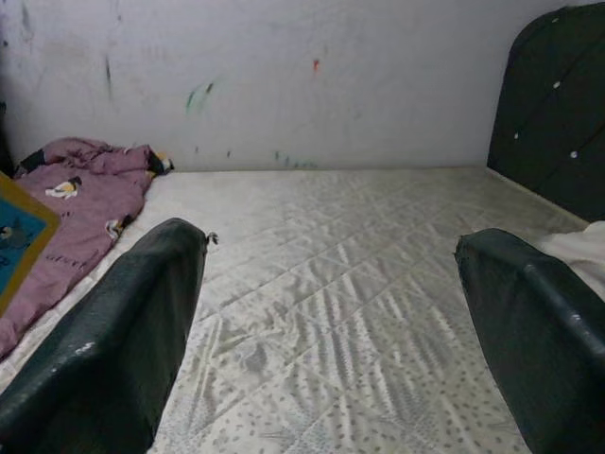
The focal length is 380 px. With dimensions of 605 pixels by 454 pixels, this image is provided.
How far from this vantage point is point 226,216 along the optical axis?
109.9cm

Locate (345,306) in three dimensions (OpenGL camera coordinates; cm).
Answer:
(8.0, -15.6, -72.3)

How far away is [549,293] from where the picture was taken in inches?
2.70

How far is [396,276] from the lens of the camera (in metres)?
0.820

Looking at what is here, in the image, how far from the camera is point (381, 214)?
112.4 centimetres

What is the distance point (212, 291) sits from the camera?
0.767 meters

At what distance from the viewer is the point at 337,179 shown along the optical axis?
1.406 meters

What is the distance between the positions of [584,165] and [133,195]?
1.309 metres

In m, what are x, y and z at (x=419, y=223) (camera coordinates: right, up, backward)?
(0.324, 0.002, -1.066)

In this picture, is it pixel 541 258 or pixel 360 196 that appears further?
pixel 360 196

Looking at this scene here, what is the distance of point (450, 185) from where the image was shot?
135.0 centimetres

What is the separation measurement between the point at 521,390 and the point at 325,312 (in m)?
0.645

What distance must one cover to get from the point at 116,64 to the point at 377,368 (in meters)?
1.309

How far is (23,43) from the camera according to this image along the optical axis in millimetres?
1273

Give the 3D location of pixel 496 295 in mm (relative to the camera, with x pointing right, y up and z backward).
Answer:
(43, -16, -84)

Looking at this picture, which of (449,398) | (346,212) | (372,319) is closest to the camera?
(449,398)

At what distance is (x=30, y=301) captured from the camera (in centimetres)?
71.0

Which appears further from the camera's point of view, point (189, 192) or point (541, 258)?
point (189, 192)

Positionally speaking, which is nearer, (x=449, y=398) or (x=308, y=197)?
(x=449, y=398)

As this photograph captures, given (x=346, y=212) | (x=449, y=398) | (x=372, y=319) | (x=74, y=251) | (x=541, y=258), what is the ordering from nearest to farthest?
1. (x=541, y=258)
2. (x=449, y=398)
3. (x=372, y=319)
4. (x=74, y=251)
5. (x=346, y=212)

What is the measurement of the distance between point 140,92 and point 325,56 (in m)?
0.673

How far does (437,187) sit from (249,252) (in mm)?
752

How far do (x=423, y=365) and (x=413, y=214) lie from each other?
1.982 ft
